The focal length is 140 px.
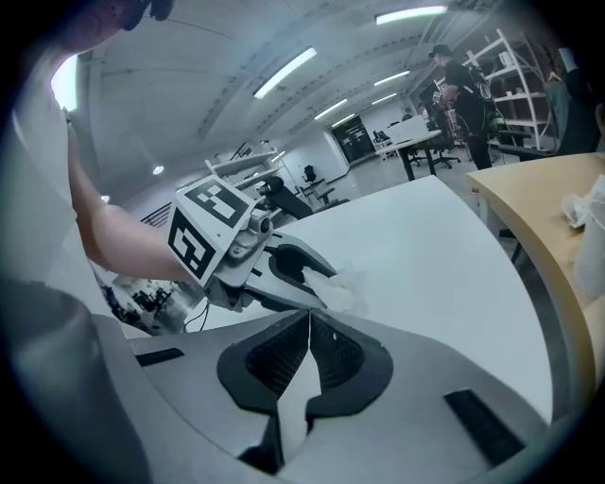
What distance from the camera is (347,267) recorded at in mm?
237

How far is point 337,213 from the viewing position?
0.46 meters

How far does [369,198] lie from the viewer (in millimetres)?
420

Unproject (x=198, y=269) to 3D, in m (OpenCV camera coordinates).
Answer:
(-0.100, 0.026, 0.108)

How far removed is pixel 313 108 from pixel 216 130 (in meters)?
3.18

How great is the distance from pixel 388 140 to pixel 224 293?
6.42m

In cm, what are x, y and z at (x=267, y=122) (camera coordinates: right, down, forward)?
(-116.5, -328.6, 322.5)

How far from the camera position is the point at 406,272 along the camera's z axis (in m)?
0.16

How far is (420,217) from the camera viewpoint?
0.745 feet

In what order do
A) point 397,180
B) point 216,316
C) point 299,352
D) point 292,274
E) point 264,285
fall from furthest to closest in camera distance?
point 397,180
point 216,316
point 292,274
point 264,285
point 299,352

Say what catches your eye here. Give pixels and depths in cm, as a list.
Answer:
- tissue (339, 289): 15.0 cm

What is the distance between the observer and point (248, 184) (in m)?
2.68

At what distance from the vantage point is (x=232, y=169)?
7.969ft

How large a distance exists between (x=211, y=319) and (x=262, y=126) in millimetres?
4699

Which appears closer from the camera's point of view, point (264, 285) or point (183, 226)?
point (183, 226)

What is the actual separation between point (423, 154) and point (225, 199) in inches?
190.60

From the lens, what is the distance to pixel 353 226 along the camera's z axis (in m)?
0.34
